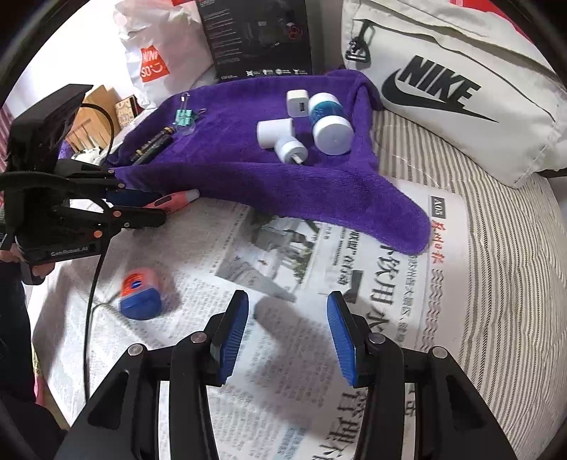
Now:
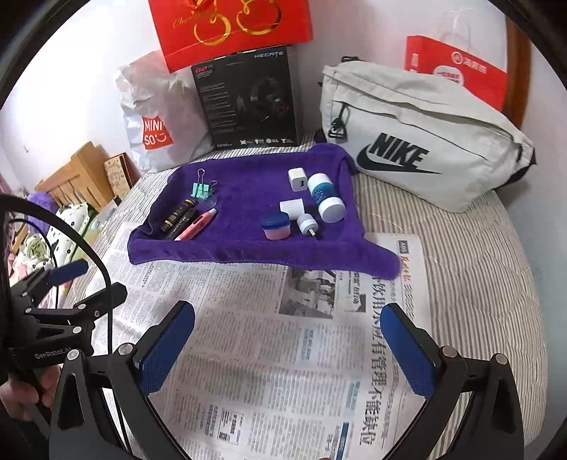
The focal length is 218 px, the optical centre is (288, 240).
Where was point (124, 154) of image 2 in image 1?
[134, 95]
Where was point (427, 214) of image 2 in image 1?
[473, 176]
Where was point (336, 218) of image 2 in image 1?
[339, 149]
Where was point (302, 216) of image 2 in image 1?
[287, 138]
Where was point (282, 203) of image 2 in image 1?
[262, 123]
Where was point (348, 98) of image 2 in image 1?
[374, 17]
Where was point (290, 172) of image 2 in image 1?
[288, 93]
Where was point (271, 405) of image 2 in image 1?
hidden
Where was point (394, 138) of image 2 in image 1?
[433, 63]
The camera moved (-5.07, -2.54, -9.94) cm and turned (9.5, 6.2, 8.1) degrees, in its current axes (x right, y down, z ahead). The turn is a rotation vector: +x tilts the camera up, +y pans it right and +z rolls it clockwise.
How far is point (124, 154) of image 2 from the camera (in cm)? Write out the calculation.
In image 1: (134, 95)
Lens distortion: too large to triangulate
Estimated depth: about 64.2 cm
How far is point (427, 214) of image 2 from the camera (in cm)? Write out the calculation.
In image 1: (473, 176)
Lens distortion: too large to triangulate
Estimated depth: about 29.8 cm
